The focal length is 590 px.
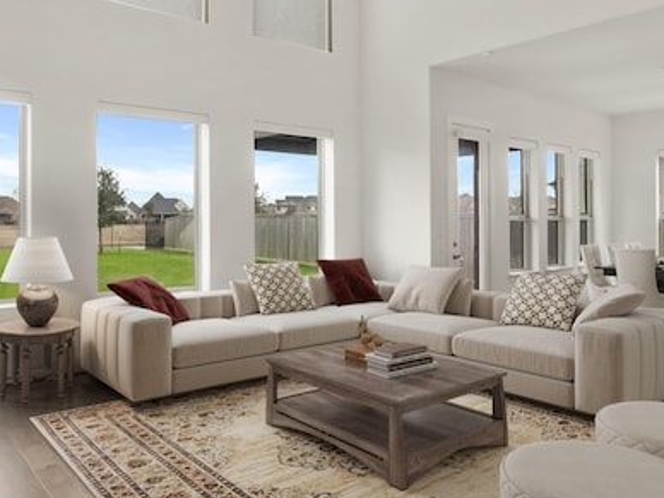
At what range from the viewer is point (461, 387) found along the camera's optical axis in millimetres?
3077

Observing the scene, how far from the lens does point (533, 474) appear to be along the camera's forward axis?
204cm

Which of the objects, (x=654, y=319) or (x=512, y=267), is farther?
(x=512, y=267)

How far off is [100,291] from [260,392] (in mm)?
1633

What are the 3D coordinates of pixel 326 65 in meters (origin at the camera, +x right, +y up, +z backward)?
(-0.08, 1.95, -6.30)

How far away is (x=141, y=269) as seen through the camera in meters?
5.05

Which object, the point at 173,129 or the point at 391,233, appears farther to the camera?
the point at 391,233

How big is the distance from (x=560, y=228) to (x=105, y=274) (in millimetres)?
6216

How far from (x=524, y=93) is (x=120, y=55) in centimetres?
493

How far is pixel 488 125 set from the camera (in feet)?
22.7

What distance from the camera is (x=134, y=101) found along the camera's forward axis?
15.6ft

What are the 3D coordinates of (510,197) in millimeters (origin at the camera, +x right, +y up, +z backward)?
(2131, 635, -7580)

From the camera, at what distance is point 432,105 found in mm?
6063

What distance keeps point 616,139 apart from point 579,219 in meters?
1.52

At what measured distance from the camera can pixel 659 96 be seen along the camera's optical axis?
8.01 metres

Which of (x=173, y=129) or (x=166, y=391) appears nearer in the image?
(x=166, y=391)

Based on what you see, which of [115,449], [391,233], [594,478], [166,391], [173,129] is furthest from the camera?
[391,233]

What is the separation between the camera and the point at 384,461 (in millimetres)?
2837

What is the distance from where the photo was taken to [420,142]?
613cm

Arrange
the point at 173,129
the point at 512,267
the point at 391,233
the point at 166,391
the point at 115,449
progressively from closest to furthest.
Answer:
1. the point at 115,449
2. the point at 166,391
3. the point at 173,129
4. the point at 391,233
5. the point at 512,267

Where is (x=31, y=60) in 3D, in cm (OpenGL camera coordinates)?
(-226, 142, -415)

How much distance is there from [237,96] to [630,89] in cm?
483

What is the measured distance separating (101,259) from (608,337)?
11.9 feet
